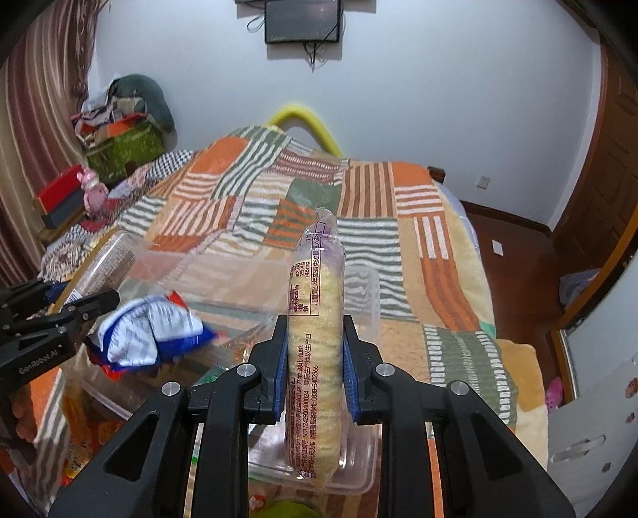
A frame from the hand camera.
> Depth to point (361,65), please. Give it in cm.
Point (361,65) appears at a camera distance of 97 cm.
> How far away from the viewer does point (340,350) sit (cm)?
Seen from the camera, point (340,350) lies at a depth of 10 cm.
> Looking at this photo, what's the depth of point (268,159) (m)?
The camera is separated from point (268,159) by 0.62 m.
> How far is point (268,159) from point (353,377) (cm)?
Taking depth into account, point (268,159) and point (353,377) are 65 cm apart.
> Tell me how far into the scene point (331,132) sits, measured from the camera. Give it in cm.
The camera sees point (331,132) at a depth of 130 cm.
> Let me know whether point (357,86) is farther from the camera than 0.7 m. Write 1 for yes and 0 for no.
1
